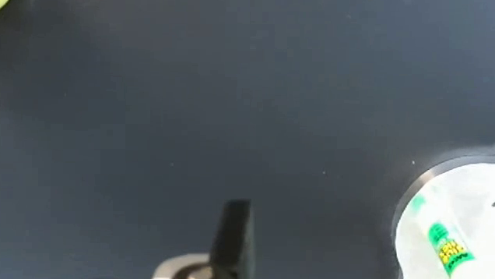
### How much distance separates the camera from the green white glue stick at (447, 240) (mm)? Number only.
466

